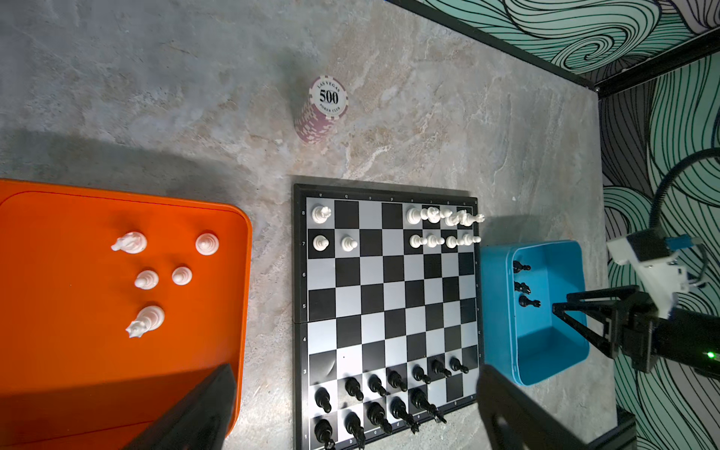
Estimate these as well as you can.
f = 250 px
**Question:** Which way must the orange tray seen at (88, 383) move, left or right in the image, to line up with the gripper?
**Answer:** right

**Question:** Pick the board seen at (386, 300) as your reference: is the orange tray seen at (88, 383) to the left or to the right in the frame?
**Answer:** left

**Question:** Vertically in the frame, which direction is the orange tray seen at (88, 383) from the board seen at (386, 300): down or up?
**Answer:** down

